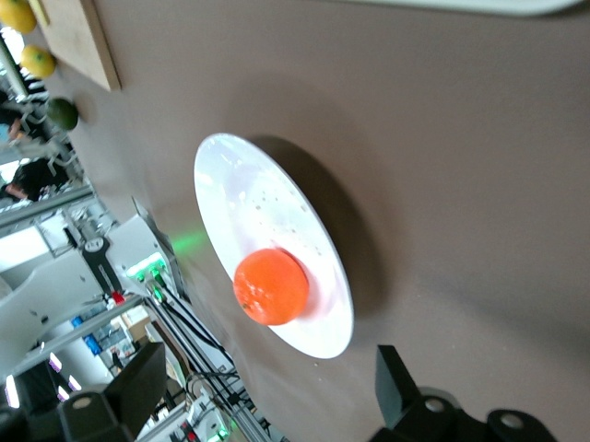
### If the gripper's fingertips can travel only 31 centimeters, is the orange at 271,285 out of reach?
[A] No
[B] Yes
[A]

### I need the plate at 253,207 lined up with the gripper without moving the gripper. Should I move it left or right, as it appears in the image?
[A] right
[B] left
[A]

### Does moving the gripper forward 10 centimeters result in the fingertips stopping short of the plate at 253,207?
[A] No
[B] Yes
[B]

